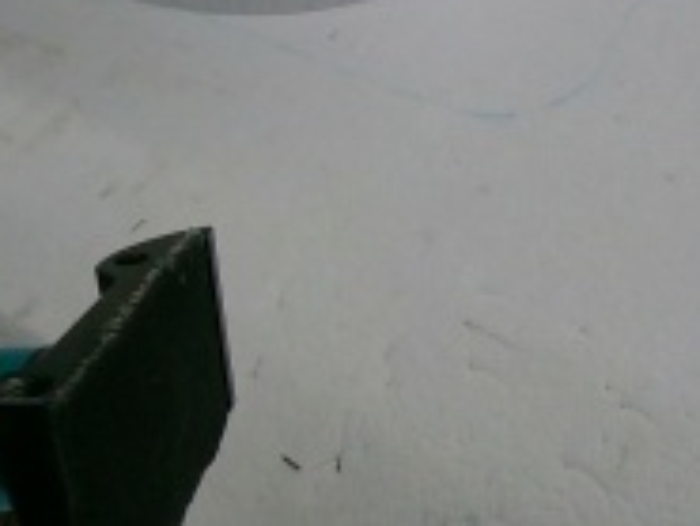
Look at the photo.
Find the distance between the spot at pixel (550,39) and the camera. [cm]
24.7
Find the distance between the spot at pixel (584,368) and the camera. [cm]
17.2
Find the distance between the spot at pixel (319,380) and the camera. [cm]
17.5
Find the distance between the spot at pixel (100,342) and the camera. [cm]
8.3
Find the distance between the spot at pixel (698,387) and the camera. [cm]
16.7
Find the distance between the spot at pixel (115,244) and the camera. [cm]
20.2
